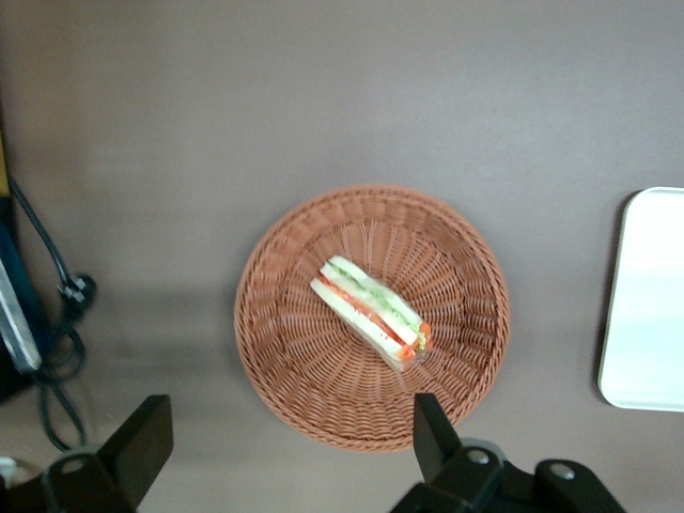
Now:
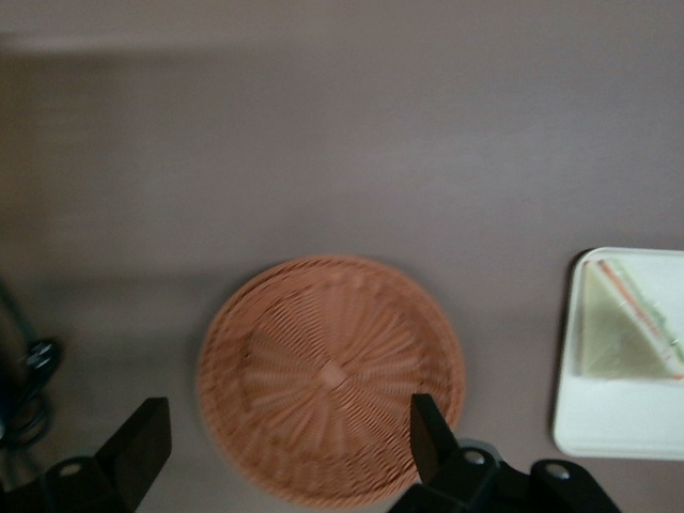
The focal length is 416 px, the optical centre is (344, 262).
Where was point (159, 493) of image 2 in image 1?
[191, 437]
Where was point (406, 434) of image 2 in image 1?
[445, 382]
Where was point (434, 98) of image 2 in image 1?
[481, 29]
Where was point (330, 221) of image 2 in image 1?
[372, 157]
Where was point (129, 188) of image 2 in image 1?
[168, 121]
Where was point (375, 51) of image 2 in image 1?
out of view
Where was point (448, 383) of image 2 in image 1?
[491, 324]
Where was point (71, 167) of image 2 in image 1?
[110, 98]
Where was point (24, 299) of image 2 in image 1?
[60, 234]
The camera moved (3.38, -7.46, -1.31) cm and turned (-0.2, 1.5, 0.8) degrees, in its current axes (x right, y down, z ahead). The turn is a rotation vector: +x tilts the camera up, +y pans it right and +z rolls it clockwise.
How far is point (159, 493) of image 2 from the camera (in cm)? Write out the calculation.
Same point in image 1: (191, 437)
Lens distortion: small
With the camera's turn undone = (191, 437) rotated by (0.2, -1.5, -0.8) degrees = (181, 439)
Disparity in y = 439 - 493 = -54 px
Pixels from centre = 439 - 262 = 177 px
Depth = (focal length * move down - pixels from centre * move ahead) / disparity = (416 * (-7.46) - 177 * (-1.31)) / (-54) = (-3103.36 - (-231.87)) / (-54) = -2871.49 / (-54) = 53.2 cm
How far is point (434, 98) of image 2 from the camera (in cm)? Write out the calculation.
Same point in image 1: (481, 29)
Lens distortion: small
With the camera's turn undone = (481, 29) rotated by (0.2, -1.5, -0.8) degrees = (466, 27)
Disparity in y = 27 - 98 = -71 px
Pixels from centre = 27 - 262 = -235 px
Depth = (focal length * move down - pixels from centre * move ahead) / disparity = (416 * (-7.46) - (-235) * (-1.31)) / (-71) = (-3103.36 - 307.85) / (-71) = -3411.21 / (-71) = 48.0 cm
